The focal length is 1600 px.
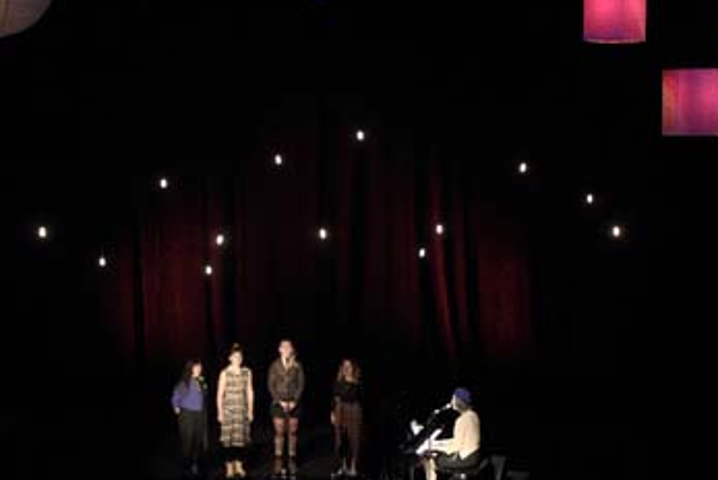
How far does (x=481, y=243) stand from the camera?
45.6 feet

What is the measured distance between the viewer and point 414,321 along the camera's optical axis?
550 inches

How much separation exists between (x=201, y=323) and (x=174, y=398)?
1.80m

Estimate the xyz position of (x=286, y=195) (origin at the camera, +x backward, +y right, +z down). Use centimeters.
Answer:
(-1397, -63, -39)

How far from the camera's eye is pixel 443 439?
11.5m

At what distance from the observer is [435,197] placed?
13.9 m

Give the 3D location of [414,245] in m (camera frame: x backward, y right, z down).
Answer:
(-13.95, 0.48, 0.04)

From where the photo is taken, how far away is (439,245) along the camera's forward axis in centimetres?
1389

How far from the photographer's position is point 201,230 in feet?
45.6

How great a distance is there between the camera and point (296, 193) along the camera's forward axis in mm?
13968

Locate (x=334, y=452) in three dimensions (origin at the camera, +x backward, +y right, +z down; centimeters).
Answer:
(-1316, -20, 174)

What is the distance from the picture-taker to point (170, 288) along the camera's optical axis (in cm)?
1388

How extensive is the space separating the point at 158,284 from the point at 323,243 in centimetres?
149

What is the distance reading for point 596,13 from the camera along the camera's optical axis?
340 inches

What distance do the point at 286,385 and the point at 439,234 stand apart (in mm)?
2254

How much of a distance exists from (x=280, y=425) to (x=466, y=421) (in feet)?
6.22
